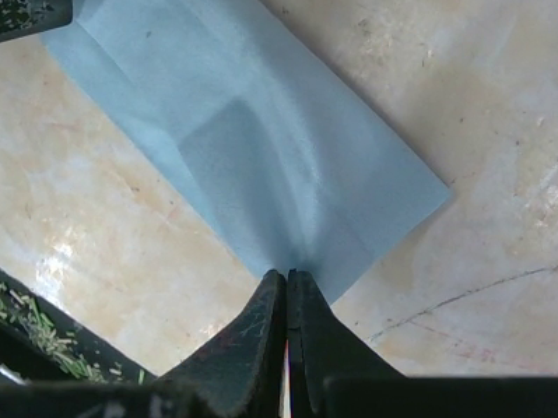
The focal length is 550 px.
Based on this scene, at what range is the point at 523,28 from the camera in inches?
5.40

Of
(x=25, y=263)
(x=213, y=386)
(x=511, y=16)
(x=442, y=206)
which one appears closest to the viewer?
(x=213, y=386)

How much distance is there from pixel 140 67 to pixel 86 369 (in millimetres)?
141

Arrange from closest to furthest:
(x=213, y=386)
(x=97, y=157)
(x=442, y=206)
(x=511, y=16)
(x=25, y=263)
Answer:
1. (x=213, y=386)
2. (x=511, y=16)
3. (x=442, y=206)
4. (x=97, y=157)
5. (x=25, y=263)

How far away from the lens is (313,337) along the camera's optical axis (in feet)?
0.31

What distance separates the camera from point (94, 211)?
7.73 inches

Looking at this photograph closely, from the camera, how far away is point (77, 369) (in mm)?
244

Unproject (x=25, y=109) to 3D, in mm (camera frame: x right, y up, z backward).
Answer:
(-87, 34, -192)

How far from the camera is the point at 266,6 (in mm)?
156

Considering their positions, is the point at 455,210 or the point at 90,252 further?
the point at 90,252

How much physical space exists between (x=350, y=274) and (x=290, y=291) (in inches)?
1.55

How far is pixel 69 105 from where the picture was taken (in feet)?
0.61

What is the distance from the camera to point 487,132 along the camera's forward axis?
14.7cm

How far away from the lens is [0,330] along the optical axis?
0.812 feet

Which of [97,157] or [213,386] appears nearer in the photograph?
[213,386]

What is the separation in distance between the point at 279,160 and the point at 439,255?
0.182 ft

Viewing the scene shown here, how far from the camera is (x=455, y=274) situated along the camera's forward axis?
0.532 feet

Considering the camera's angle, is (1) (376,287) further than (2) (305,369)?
Yes

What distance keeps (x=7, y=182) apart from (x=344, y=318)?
0.432 feet

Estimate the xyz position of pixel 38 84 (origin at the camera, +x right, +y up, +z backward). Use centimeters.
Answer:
(-8.1, 4.2, -18.8)

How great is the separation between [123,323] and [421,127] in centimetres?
13.0

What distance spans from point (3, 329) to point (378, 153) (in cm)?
19.1

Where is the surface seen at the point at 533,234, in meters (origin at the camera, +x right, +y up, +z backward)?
(0.072, -0.007, -0.151)
